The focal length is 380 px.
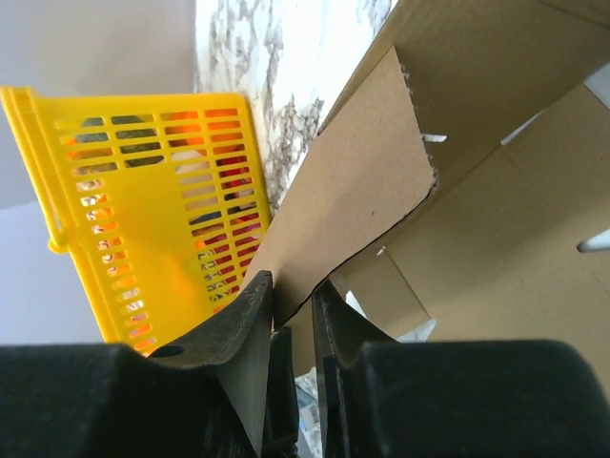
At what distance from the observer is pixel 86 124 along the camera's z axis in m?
0.371

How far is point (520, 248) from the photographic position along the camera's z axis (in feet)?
0.631

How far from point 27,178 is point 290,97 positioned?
60.4 cm

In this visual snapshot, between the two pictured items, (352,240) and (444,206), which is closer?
(352,240)

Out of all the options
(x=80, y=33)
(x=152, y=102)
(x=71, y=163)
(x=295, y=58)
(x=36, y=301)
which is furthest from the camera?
(x=36, y=301)

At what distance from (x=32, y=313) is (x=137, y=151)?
1.930 ft

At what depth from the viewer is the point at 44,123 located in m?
0.346

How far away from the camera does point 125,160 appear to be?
15.70 inches

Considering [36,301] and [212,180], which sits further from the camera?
[36,301]

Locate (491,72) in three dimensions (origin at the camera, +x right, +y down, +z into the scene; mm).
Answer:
(65, -56, 131)

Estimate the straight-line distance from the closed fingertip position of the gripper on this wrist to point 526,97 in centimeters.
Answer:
12.1

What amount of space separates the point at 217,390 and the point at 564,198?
0.171 m

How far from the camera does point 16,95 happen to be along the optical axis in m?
0.333

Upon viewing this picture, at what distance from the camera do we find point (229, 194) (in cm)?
47.1

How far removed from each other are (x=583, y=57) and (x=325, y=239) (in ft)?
0.386

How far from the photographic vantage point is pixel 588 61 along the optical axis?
0.138 meters

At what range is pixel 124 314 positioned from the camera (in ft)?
1.359

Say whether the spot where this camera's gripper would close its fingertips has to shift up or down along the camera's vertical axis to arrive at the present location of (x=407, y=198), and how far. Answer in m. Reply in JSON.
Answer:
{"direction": "up", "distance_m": 0.027}

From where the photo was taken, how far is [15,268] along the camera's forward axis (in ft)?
2.426

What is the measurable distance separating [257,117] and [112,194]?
0.187 metres

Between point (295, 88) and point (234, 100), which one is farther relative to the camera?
point (234, 100)

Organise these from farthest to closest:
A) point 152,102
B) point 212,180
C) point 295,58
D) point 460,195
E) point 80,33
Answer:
point 80,33
point 212,180
point 152,102
point 295,58
point 460,195

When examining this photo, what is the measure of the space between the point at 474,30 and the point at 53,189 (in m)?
0.383

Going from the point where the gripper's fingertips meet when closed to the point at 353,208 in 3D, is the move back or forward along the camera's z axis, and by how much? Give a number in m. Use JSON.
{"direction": "back", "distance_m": 0.039}

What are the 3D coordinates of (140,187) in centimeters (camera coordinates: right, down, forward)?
(-18.2, -4.7, 40.6)

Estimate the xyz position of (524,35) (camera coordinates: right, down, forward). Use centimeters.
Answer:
(7.0, -6.3, 11.9)

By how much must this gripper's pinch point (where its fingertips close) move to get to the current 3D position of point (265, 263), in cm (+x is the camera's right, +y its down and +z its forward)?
(-1.3, -0.5, 2.3)
